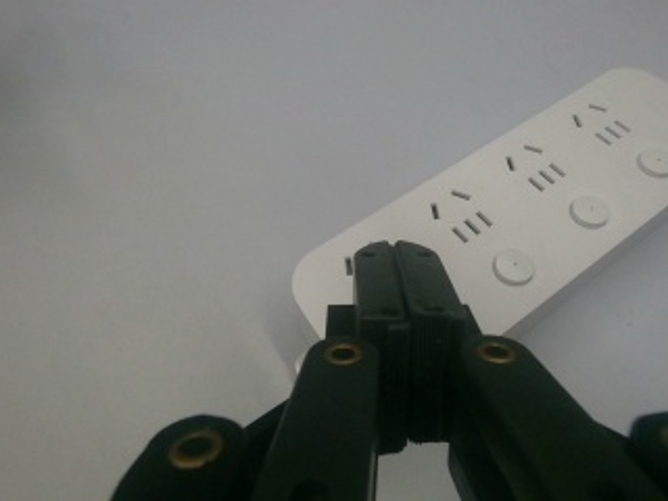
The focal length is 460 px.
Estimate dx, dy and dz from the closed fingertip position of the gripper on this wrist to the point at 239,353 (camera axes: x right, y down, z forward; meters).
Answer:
(-0.050, 0.036, 0.075)

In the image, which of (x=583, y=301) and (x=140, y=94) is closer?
(x=583, y=301)

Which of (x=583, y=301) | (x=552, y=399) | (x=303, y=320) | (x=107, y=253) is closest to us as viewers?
(x=552, y=399)

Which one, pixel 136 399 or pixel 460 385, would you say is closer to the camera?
pixel 460 385

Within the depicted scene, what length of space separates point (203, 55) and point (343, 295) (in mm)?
205

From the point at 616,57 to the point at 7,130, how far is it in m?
0.359

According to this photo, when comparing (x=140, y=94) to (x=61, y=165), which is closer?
(x=61, y=165)

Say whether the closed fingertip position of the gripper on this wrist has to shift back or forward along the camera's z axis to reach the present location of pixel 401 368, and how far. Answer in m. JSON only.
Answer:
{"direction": "back", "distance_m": 0.036}

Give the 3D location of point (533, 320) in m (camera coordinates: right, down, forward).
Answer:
(0.077, 0.027, 0.173)

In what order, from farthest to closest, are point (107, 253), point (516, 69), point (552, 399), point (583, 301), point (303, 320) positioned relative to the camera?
point (516, 69) → point (107, 253) → point (583, 301) → point (303, 320) → point (552, 399)

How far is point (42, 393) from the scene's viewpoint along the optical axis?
182 millimetres

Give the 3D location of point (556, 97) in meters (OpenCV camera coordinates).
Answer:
(0.126, -0.087, 0.254)

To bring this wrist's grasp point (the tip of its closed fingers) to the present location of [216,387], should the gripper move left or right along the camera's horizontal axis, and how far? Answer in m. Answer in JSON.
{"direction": "left", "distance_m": 0.058}

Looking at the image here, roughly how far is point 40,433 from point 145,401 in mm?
40

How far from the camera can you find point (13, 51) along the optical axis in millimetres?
298

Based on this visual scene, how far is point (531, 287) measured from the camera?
0.531 ft

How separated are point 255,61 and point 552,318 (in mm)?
223

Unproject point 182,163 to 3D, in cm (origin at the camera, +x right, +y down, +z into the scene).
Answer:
(-8.0, -4.6, 24.2)

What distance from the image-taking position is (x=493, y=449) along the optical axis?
5.9 cm

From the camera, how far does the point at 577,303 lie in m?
0.191

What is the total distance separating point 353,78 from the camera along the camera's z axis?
0.270m

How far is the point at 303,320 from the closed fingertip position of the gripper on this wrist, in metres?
0.063

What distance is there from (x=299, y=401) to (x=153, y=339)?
0.493ft

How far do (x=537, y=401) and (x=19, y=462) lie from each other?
19.0 centimetres

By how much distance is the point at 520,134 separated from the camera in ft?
0.652

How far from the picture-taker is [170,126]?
25.7 centimetres

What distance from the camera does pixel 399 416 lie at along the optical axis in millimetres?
77
